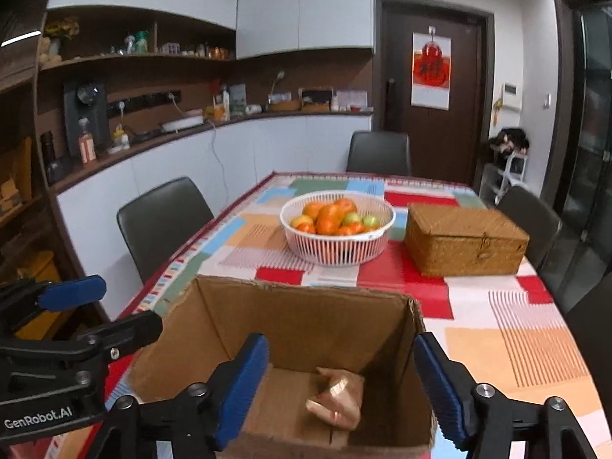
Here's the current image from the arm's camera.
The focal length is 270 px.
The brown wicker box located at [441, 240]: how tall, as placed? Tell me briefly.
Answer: It stands 3.7 inches high.
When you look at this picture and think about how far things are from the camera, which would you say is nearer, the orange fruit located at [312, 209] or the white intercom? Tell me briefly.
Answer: The orange fruit is nearer the lens.
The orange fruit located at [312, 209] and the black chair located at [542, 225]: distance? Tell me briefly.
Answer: I'd say 24.9 inches.
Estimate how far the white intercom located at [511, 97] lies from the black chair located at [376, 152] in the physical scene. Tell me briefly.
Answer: It comes to 53.7 inches.
